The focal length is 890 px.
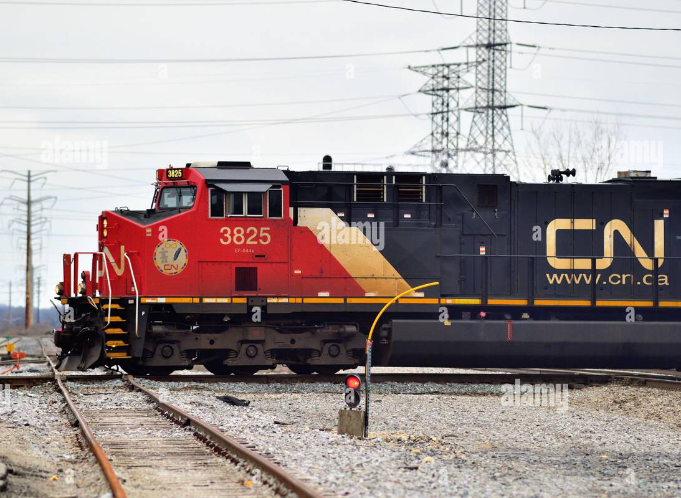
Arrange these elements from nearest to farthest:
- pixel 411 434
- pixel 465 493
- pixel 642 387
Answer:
pixel 465 493 < pixel 411 434 < pixel 642 387

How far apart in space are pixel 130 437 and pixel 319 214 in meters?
8.26

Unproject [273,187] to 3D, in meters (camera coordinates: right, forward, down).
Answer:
(-1.37, 18.20, -1.25)

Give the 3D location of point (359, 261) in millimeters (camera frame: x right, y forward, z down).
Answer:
(403, 18620, 260)

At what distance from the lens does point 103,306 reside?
17.6 meters

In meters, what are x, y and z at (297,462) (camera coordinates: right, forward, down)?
(-0.44, 9.14, 2.20)

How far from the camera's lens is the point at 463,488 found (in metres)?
8.13

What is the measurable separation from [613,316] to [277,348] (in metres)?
7.36

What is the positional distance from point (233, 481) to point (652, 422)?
30.6 feet

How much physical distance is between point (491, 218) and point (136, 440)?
1076cm

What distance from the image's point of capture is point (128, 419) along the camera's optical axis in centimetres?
1287

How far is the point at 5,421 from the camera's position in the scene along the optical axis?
12972mm

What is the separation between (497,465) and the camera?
392 inches

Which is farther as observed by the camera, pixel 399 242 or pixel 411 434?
pixel 399 242

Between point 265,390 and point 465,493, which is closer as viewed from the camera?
point 465,493

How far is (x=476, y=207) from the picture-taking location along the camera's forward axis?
1942 centimetres

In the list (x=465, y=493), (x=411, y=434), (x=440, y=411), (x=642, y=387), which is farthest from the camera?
(x=642, y=387)

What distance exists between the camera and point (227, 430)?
11521 millimetres

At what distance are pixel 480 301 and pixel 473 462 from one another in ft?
30.1

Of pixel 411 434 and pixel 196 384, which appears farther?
pixel 196 384

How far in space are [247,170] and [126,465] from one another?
1003 centimetres

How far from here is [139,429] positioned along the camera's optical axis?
469 inches

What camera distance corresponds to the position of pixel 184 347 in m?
18.1
